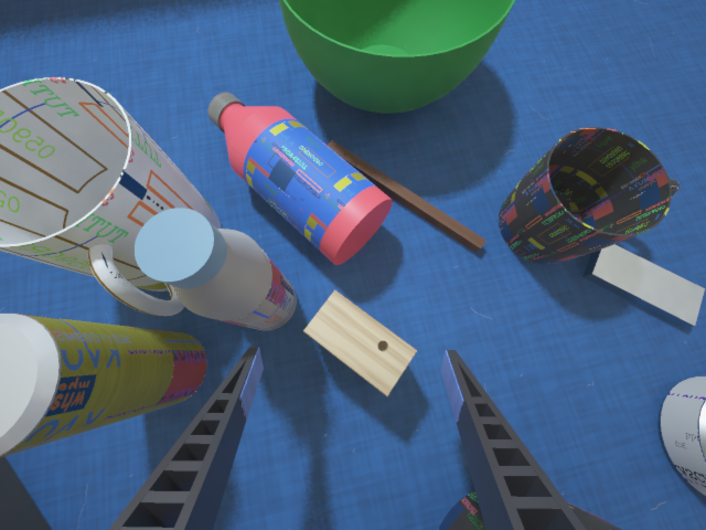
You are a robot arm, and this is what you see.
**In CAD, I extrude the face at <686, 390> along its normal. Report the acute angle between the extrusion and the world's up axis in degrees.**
90 deg

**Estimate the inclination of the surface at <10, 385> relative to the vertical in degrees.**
90 deg

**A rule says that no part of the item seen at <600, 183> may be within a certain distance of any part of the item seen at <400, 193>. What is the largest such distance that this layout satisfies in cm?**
2.0 cm

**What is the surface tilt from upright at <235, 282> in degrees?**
21 deg

